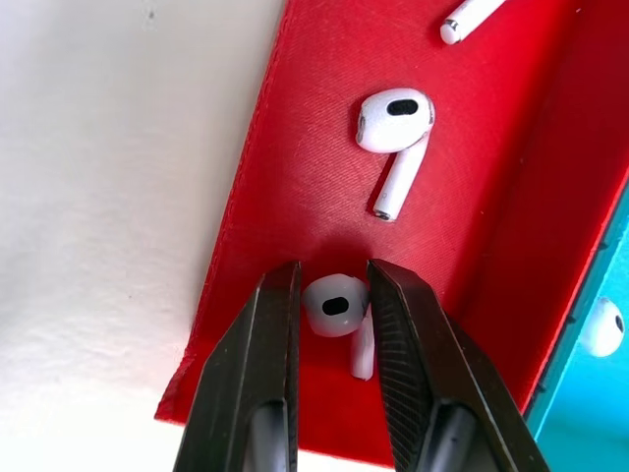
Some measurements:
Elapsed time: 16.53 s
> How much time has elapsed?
16.53 s
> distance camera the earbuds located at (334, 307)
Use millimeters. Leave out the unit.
93
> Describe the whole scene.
A gripper reaches into a red box that holds white wireless earbuds, with one earbud between its fingers. A blue container with another white item sits beside the box on the right, and a pale surface fills the left side.
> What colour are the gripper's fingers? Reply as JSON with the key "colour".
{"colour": "black"}
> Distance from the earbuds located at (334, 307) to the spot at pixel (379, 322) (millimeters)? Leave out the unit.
12
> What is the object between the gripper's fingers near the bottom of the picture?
A white wireless earbud
